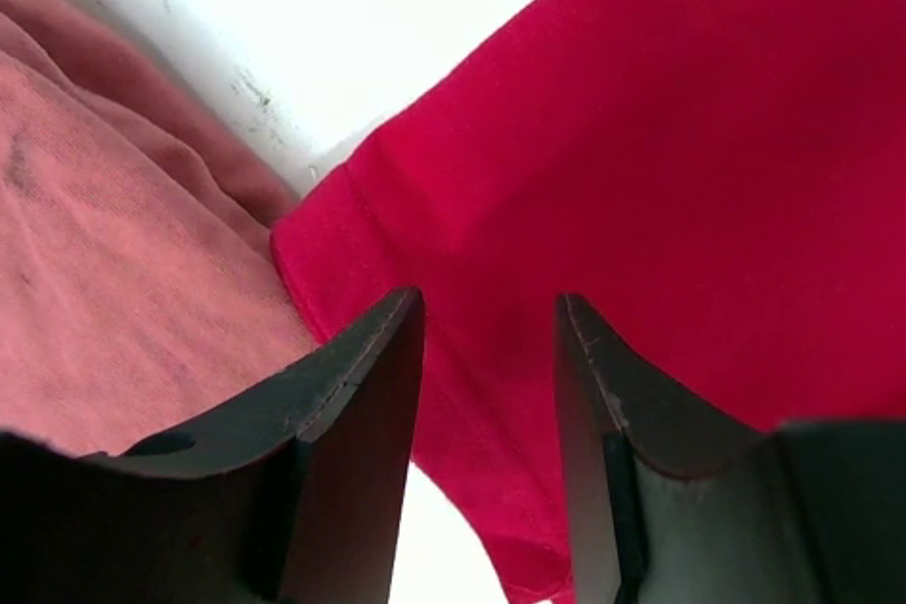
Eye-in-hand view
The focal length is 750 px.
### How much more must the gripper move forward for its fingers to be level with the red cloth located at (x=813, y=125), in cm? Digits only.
3.3

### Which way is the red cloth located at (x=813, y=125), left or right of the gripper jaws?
right

